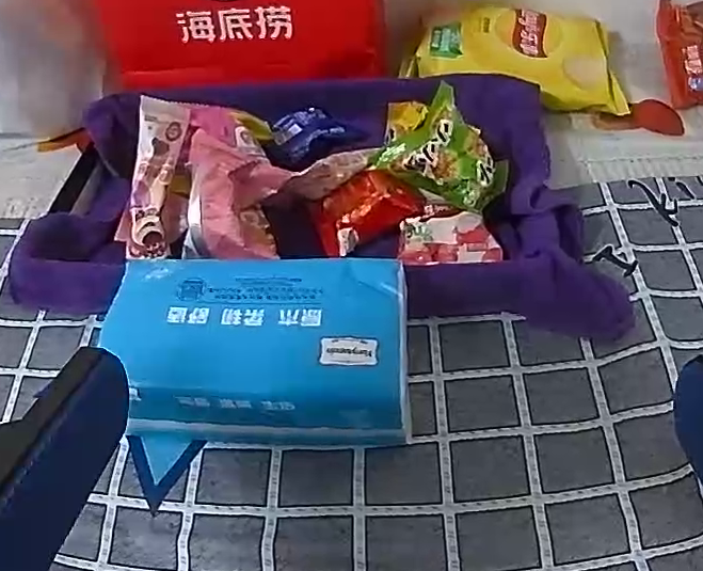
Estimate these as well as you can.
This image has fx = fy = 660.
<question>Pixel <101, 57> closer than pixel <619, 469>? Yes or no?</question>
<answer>no</answer>
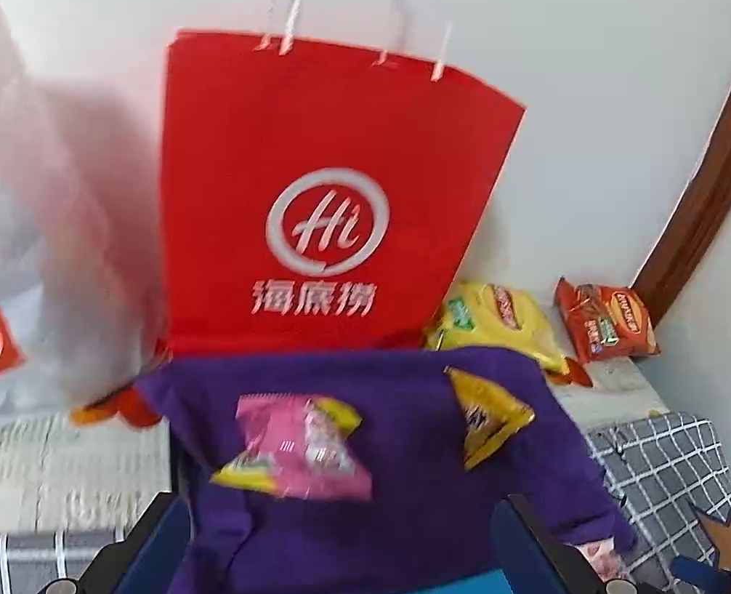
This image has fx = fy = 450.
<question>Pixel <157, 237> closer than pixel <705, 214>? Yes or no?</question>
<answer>yes</answer>
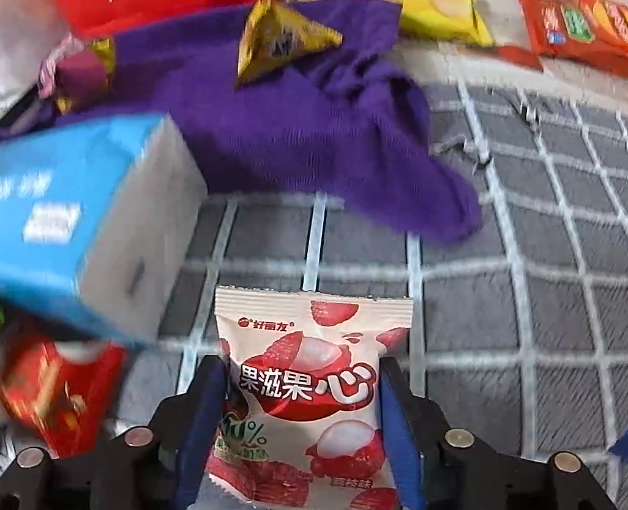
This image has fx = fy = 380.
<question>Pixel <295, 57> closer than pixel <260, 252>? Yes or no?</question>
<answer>no</answer>
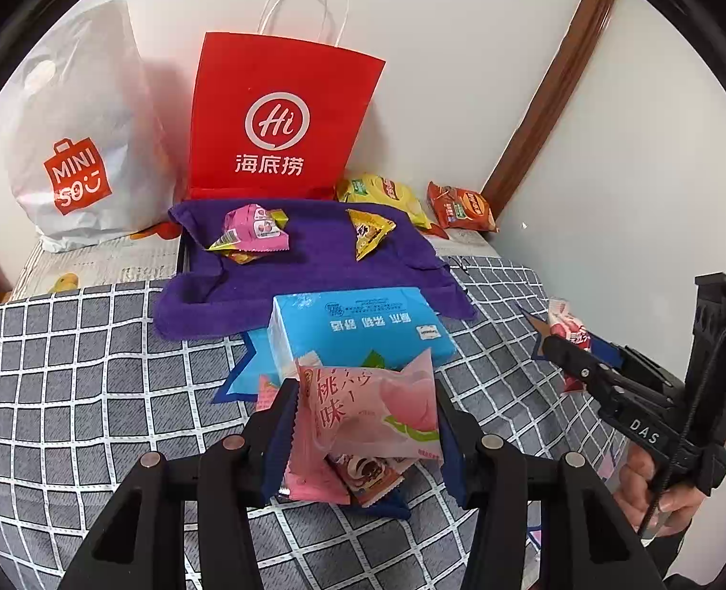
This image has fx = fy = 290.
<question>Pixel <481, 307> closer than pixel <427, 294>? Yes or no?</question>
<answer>no</answer>
